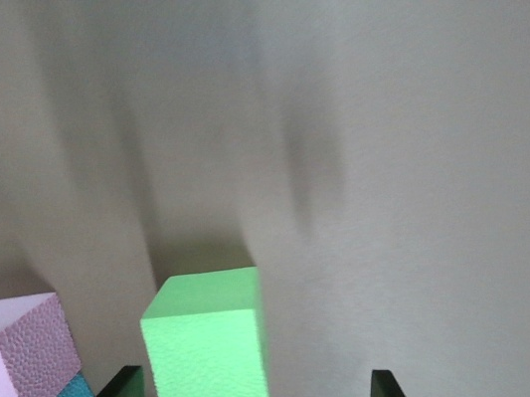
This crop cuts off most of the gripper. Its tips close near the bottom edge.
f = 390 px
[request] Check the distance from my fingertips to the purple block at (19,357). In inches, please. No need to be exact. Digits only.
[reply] 6
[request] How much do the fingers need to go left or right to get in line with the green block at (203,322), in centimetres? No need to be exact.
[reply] 3 to the left
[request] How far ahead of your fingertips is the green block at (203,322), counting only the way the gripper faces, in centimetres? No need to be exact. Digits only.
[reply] 3
